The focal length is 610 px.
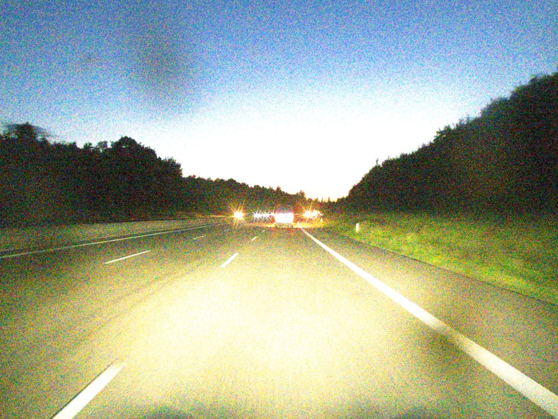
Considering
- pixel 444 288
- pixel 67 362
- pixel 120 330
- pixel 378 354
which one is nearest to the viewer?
pixel 67 362

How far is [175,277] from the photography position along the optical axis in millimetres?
14188

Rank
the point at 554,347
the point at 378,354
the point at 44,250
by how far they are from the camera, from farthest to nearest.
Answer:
the point at 44,250 > the point at 554,347 > the point at 378,354

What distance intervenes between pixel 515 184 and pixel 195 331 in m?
28.1

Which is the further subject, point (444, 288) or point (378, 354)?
point (444, 288)

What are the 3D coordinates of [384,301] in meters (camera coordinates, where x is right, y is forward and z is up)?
(1.90, 10.84, -1.57)

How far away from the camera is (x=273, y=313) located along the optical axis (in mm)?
9416

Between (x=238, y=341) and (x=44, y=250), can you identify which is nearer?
(x=238, y=341)

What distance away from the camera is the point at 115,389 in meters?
5.25

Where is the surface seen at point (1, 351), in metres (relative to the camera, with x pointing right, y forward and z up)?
(-2.96, 6.51, -1.44)

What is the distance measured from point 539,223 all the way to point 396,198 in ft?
148

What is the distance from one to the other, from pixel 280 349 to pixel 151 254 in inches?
619

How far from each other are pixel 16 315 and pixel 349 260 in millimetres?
13111

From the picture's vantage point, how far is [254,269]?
1656cm

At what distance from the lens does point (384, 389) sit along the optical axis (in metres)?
5.36

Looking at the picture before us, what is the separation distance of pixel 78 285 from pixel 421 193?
4505cm

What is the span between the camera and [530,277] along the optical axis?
13496mm

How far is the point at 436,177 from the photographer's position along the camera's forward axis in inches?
2305

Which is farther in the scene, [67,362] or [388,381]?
[67,362]

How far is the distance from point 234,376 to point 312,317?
3.27 metres

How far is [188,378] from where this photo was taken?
565 centimetres

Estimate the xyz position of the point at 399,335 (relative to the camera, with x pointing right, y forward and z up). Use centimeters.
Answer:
(154, 774, -154)

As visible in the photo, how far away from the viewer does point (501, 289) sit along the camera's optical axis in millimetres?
12811
